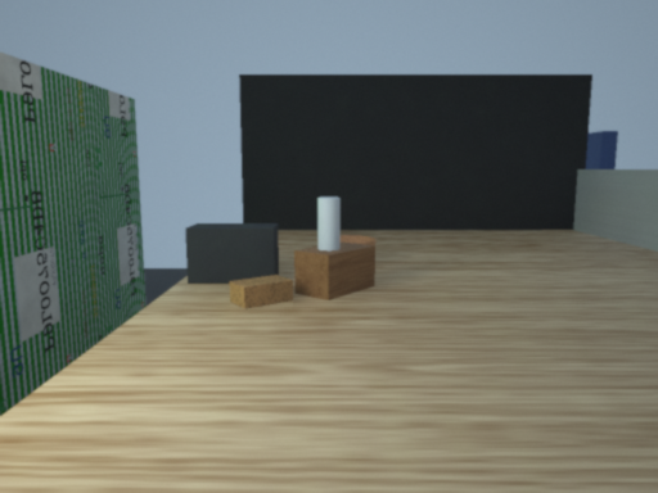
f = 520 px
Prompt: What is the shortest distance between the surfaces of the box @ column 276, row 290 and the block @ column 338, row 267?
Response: 0.8 in

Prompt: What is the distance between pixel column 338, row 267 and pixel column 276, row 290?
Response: 3.3 in

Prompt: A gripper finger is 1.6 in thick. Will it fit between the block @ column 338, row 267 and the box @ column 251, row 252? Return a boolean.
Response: True

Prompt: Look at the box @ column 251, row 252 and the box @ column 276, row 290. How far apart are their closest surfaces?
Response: 2.4 in

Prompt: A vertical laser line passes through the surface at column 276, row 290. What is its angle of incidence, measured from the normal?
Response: 90 degrees

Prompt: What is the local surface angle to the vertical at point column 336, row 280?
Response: 0 degrees

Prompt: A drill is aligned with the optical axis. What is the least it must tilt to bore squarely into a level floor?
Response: 81 degrees

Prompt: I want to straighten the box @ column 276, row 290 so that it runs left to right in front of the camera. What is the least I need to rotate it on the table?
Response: 36 degrees

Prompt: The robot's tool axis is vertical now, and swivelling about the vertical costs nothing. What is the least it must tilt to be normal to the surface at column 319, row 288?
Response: 90 degrees

